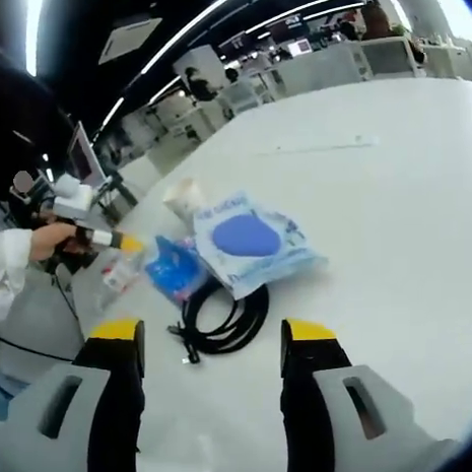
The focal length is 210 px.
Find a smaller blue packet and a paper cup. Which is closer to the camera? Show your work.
Smaller blue packet: at (179, 272), depth ≈ 30.2 cm
Paper cup: at (183, 198), depth ≈ 36.3 cm
Compare the depths: 30.2 < 36.3
Answer: smaller blue packet
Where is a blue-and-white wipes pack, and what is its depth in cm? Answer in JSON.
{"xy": [251, 246], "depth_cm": 24.0}
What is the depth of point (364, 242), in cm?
19.2
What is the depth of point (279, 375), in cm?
14.8
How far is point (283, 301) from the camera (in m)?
0.206
